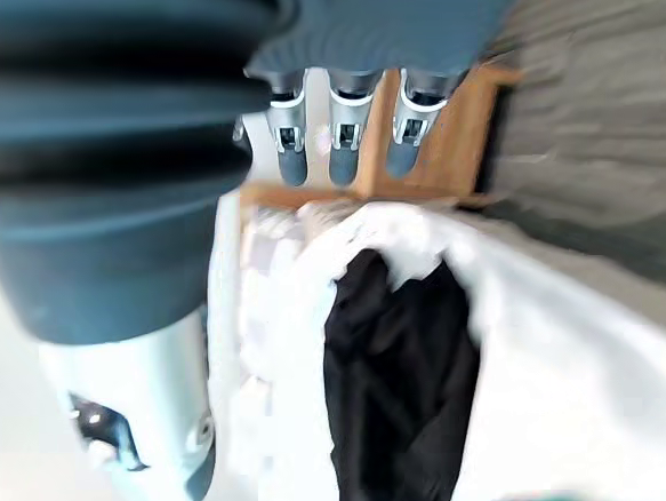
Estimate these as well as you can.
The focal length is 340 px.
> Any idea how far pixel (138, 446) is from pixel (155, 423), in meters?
0.013 m
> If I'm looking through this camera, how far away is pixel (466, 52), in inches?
2.9 in
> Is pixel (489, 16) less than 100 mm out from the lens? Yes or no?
Yes
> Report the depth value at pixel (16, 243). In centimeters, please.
6.2 cm
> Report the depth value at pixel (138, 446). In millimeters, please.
106 mm
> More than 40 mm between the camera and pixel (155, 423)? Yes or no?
Yes
